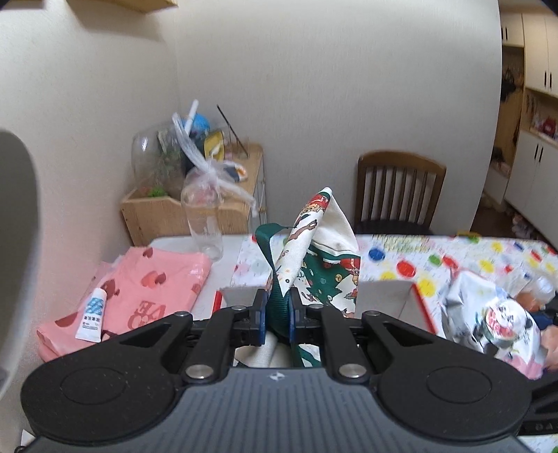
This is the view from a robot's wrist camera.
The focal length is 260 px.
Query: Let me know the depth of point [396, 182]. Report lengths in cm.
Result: 118.5
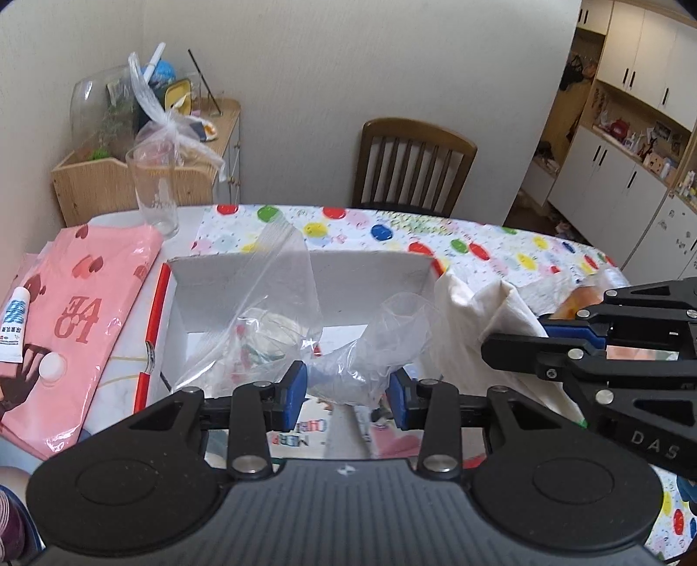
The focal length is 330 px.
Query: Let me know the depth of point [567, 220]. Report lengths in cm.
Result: 231.8
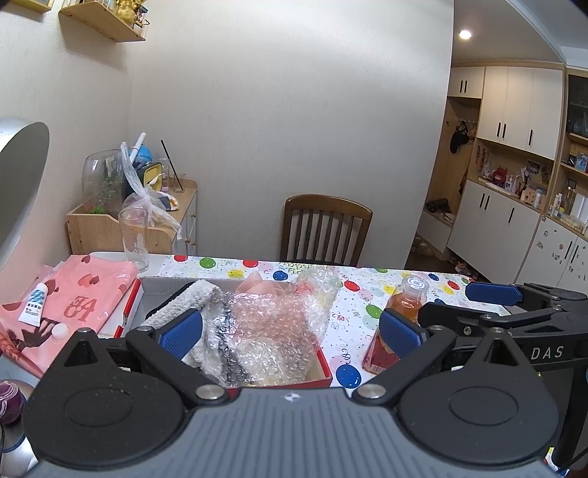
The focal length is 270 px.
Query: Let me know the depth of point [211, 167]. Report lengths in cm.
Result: 121.4
